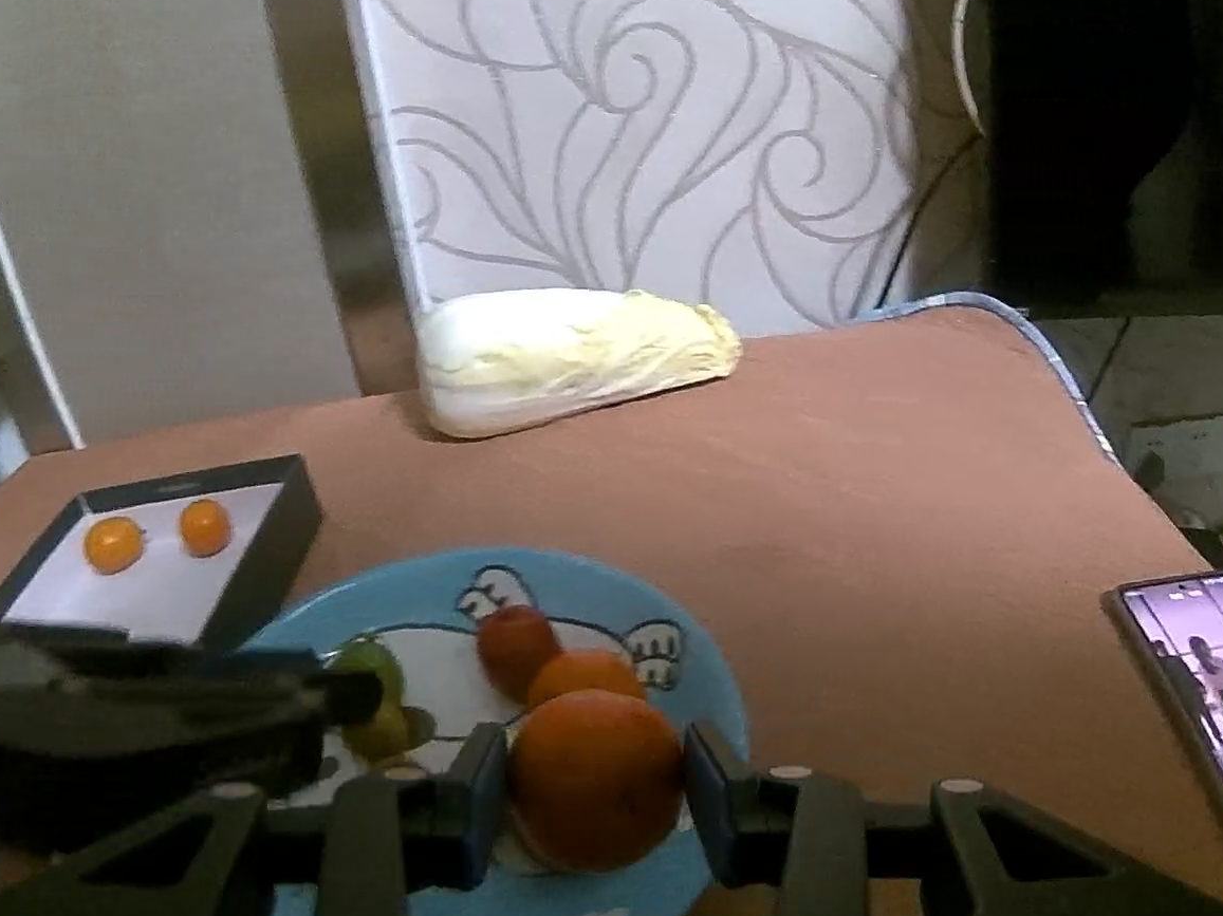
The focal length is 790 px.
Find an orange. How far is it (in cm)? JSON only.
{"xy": [592, 760], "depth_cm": 13.0}
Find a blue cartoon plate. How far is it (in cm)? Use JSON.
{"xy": [422, 608], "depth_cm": 32.1}
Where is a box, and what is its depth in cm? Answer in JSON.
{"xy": [175, 598], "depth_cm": 37.7}
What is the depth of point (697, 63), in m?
0.513
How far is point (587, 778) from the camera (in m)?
0.129
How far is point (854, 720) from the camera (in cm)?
26.7
